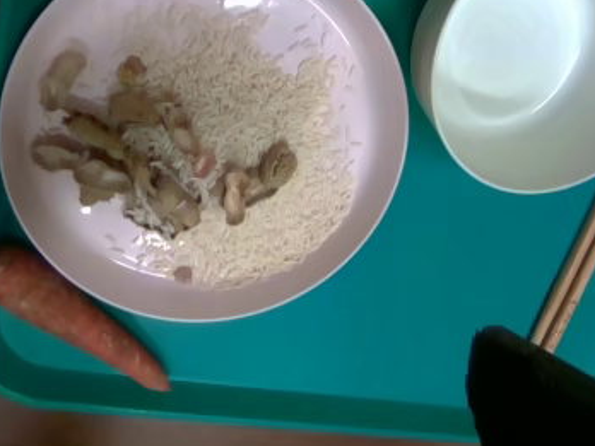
Given the white plate at (x=324, y=45) and the empty white bowl at (x=554, y=45), the object more distant from the gripper's fingertips is the empty white bowl.
Toward the carrot, the white plate at (x=324, y=45) must move in the image in this vertical direction: down.
In this picture, the carrot is positioned, with respect to the empty white bowl at (x=554, y=45), to the left.
